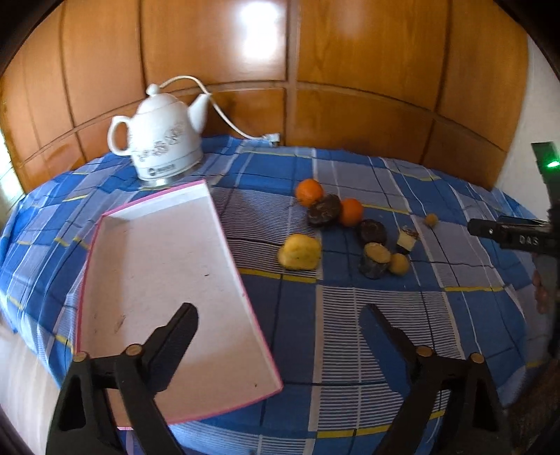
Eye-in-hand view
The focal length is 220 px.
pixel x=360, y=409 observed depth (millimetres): 130
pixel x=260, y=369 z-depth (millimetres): 157
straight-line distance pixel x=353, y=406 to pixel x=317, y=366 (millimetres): 49
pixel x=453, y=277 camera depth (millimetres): 228
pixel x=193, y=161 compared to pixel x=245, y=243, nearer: pixel x=245, y=243
